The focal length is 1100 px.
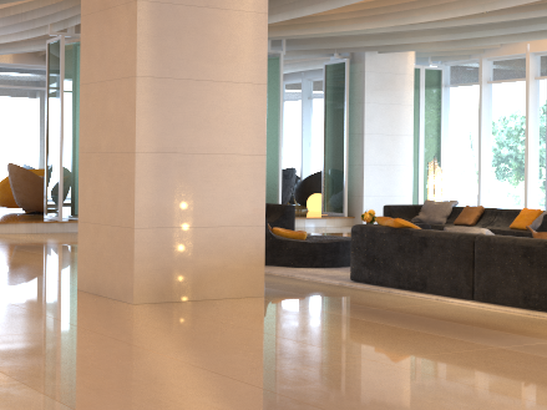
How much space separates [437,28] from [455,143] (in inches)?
185

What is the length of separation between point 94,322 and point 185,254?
4.81 ft

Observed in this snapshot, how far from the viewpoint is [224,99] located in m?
9.53

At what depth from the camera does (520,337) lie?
24.6 ft

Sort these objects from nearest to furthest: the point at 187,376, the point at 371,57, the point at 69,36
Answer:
the point at 187,376
the point at 69,36
the point at 371,57

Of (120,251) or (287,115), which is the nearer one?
(120,251)

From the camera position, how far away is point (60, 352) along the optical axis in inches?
267

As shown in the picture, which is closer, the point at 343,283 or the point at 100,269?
the point at 100,269

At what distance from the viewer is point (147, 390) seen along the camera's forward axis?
5.62 meters

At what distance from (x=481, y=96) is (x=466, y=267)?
13.7 meters

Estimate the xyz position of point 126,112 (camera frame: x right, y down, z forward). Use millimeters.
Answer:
(-1225, -772, 9271)

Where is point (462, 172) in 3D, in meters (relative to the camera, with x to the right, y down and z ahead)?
(4.06, -0.69, 23.52)

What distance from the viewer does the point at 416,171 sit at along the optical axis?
921 inches

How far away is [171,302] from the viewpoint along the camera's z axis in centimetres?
934

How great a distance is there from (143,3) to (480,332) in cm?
385

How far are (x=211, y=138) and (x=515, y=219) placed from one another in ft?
24.7

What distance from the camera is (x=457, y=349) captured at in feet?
22.8

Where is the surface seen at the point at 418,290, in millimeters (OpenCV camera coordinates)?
(1325, 786, 10094)

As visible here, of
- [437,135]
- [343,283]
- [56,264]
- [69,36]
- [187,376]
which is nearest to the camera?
[187,376]

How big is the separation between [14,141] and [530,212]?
1450 centimetres

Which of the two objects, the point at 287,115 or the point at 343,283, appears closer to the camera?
the point at 343,283

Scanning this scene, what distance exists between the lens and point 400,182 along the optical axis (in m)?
22.6

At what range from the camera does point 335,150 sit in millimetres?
22608
